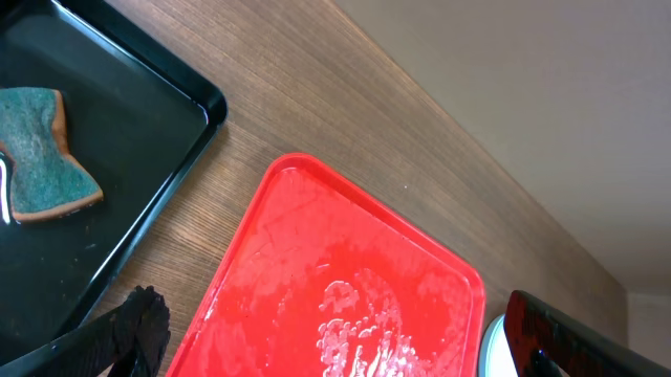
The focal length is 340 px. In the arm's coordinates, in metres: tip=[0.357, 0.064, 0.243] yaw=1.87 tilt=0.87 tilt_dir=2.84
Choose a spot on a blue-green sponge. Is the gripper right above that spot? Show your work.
Blue-green sponge: pixel (55, 187)
Where the gripper would land: (174, 279)
Gap right in the picture ≈ -0.092 m
Gap up in the picture ≈ 0.065 m
Picture right, in the arm's axes = (cos(yaw), sin(yaw)) = (cos(1.87), sin(1.87)) = (-0.295, 0.956)
Picture up, in the arm's axes = (-sin(yaw), cos(yaw)) = (-0.956, -0.295)
Move = gap right × picture right + gap up × picture up = -0.092 × (-0.295, 0.956) + 0.065 × (-0.956, -0.295) = (-0.035, -0.107) m
Goal = tip + move = (0.357, 0.064) + (-0.035, -0.107) = (0.322, -0.043) m
Distance to move = √((-0.035)² + (-0.107)²) = 0.113 m
Lined up (within 0.02 m)? 0.113 ≥ 0.02, so no
